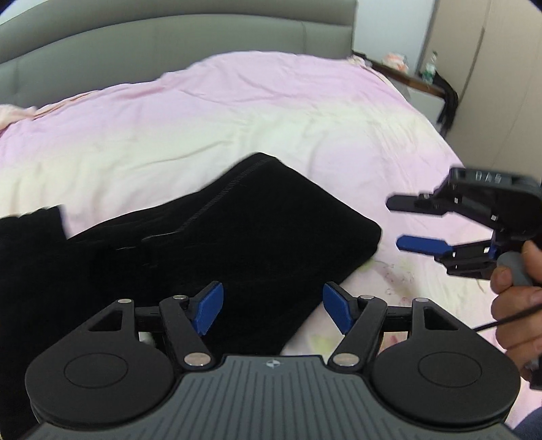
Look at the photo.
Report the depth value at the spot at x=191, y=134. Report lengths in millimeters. Approximately 439 millimeters
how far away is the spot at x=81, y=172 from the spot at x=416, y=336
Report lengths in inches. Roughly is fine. Approximately 20 inches
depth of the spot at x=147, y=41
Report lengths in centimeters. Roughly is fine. Approximately 75 centimeters
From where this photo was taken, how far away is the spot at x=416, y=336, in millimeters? Approximately 66 millimeters
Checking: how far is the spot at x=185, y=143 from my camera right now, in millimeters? Approximately 419 millimeters
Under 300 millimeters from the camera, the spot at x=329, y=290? Yes
